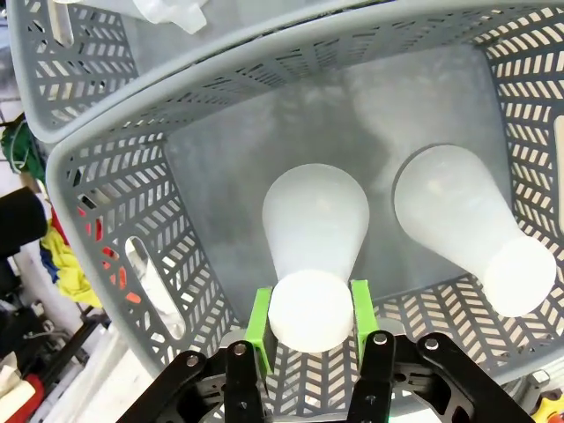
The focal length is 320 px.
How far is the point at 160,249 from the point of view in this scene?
22.7cm

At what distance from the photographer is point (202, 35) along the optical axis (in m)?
0.216

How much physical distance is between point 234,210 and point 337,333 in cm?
16.4

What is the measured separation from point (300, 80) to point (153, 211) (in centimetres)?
14.8

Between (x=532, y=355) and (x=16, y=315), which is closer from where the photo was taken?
(x=532, y=355)

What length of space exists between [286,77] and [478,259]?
0.158 m

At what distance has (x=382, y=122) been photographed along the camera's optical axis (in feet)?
0.750

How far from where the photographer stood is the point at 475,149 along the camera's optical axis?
0.734 ft

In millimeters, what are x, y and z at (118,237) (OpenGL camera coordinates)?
(-107, -14, -187)

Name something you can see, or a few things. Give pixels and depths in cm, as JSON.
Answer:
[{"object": "conical flask", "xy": [315, 221], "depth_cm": 18.7}, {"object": "grey basket", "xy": [115, 221], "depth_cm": 18.7}]

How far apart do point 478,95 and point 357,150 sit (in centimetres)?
11.2

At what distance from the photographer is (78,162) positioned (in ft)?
0.517

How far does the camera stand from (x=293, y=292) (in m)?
0.129

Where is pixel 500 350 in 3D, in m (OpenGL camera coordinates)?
(0.152, -0.094, -0.174)

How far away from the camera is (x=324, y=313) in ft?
0.417

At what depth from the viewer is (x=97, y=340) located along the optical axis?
4.927 ft

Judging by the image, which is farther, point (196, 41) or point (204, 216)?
point (204, 216)

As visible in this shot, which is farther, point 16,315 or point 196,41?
point 16,315
